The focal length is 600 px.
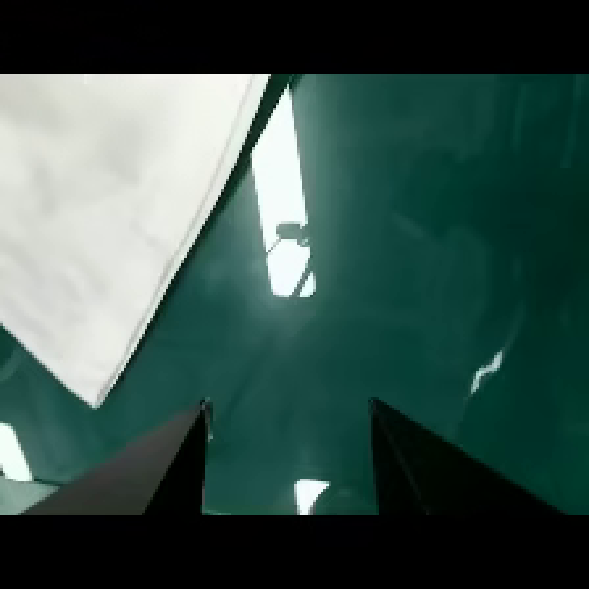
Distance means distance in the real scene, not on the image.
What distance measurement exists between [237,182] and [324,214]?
0.038 metres

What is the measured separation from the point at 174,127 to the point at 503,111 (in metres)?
0.120

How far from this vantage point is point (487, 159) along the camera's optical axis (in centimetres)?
20.8

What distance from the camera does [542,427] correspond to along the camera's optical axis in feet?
0.794

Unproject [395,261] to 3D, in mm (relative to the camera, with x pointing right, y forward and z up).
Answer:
(54, 234, 25)

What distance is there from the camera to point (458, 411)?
0.252 m

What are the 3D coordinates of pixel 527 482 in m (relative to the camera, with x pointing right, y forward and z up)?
(0.114, 0.254, -0.065)

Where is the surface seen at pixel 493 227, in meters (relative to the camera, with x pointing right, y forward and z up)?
(0.085, 0.217, 0.036)

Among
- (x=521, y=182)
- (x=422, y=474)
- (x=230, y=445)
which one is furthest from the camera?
(x=230, y=445)

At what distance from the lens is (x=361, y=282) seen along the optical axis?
242 mm

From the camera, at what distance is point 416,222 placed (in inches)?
8.87

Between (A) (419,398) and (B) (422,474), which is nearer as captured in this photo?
(B) (422,474)

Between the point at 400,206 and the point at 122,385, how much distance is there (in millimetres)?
170

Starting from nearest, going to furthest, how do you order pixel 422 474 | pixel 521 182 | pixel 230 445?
pixel 422 474, pixel 521 182, pixel 230 445

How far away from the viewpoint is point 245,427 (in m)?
0.297

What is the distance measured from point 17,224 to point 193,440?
0.607 ft

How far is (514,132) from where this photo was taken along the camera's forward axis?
20.3 cm

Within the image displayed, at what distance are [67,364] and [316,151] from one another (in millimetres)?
173

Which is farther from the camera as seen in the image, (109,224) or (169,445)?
(109,224)

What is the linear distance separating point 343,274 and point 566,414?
0.337 ft

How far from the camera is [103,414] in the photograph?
32.8 centimetres

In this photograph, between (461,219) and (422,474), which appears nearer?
(422,474)

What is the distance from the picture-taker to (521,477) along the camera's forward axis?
25.4cm
